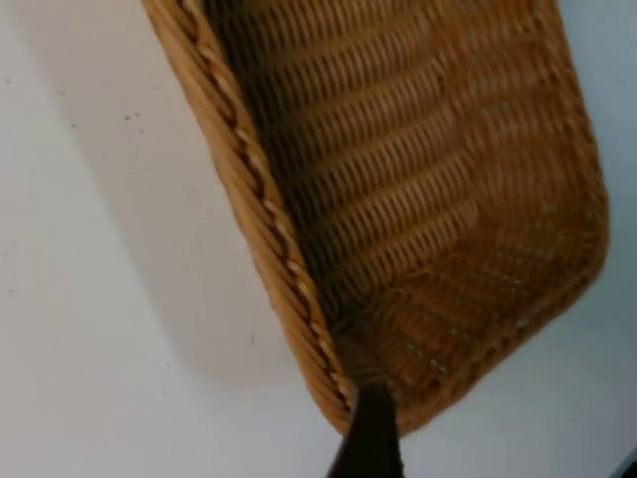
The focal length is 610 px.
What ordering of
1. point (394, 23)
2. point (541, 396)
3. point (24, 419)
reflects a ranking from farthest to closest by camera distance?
point (541, 396)
point (394, 23)
point (24, 419)

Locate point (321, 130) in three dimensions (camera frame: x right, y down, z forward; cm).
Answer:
(0.0, -5.5, 28.0)

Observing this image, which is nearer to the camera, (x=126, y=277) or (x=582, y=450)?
(x=126, y=277)

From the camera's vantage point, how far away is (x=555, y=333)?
392 millimetres

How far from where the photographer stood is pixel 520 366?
14.61 inches

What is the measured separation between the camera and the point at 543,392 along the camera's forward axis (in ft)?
1.274

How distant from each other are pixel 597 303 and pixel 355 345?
0.726 feet

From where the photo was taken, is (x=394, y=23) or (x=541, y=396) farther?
(x=541, y=396)

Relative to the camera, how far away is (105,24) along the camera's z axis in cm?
24.0

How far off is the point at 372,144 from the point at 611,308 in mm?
235

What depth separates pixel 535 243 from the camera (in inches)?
12.27

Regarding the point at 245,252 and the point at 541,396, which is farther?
the point at 541,396

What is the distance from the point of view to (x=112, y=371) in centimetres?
24.4

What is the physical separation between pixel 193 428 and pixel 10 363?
0.078m

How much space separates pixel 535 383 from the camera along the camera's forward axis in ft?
1.258

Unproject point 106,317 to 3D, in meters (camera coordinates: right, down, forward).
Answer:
(-0.085, 0.026, 0.242)

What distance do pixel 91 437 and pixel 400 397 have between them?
121 mm

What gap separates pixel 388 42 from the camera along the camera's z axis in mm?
296

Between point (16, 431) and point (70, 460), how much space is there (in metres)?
0.023

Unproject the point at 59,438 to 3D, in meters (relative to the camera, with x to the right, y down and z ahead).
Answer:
(-0.099, 0.071, 0.233)

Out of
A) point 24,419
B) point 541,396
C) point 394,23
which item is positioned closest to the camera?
point 24,419

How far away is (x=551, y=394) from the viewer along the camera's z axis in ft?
1.288

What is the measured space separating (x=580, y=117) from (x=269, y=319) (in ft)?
0.594
